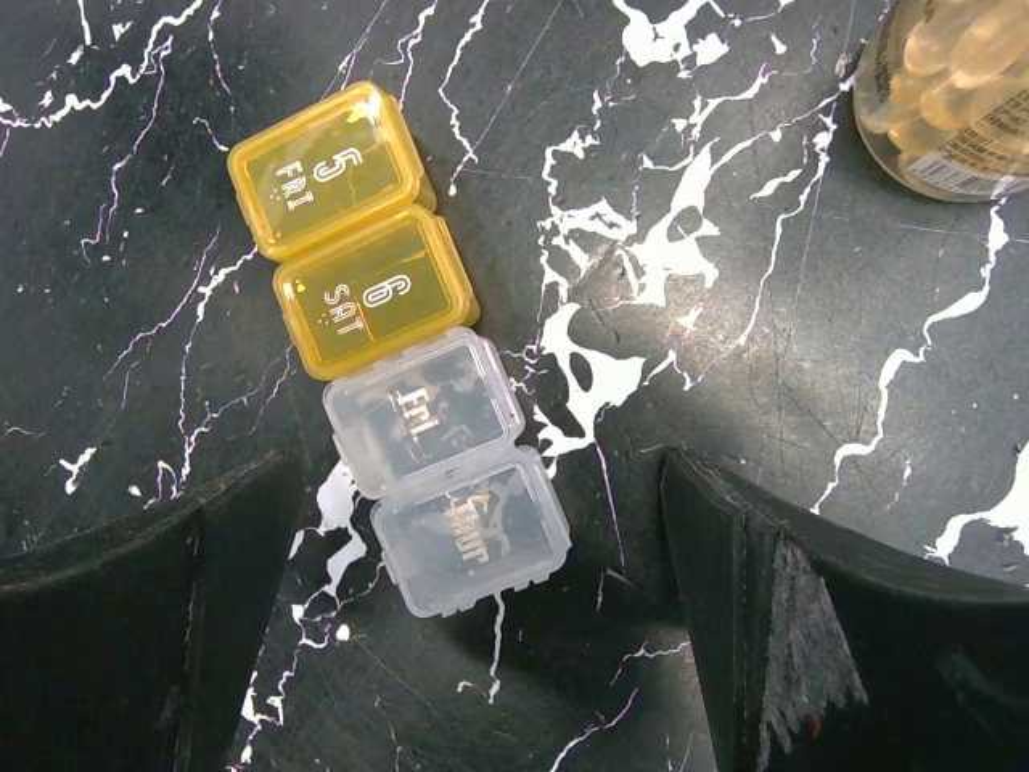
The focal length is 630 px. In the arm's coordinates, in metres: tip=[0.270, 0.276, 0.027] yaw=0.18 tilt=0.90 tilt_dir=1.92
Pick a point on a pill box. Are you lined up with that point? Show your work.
Pill box: pixel (333, 168)
Spot straight below the gripper: (481, 463)
Error right in the image ≈ -0.030 m
Error up in the image ≈ 0.065 m
Image right, in the arm's axes = (cos(yaw), sin(yaw)) = (cos(0.18), sin(0.18)) = (0.984, 0.179)
Image up, in the arm's axes = (-sin(yaw), cos(yaw)) = (-0.179, 0.984)
Move = error right · image right + error up · image up = -0.030 · (0.984, 0.179) + 0.065 · (-0.179, 0.984) = (-0.041, 0.059) m
New position = tip + move = (0.270, 0.276) + (-0.041, 0.059) = (0.229, 0.335) m
Length of the move = √((-0.041)² + 0.059²) = 0.072 m
Lined up (within 0.02 m)? 0.072 ≥ 0.02, so no
